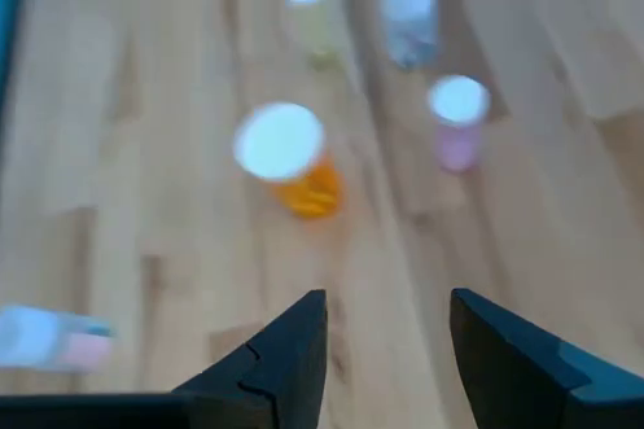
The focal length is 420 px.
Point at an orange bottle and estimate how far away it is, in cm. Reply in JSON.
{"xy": [283, 153], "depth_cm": 21.7}
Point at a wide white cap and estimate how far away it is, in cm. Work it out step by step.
Pixel: (20, 337)
Endpoints: (22, 306), (22, 366)
Size in the image = 366 - 306 = 60 px
True size: about 3.2 cm
Depth = focal length * true size / size in the image = 420 * 3.2 / 60 = 22.4 cm
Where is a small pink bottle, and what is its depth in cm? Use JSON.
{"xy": [458, 95], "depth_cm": 21.2}
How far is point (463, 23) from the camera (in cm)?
30.3
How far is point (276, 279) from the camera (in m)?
0.265
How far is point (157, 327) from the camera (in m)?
0.271
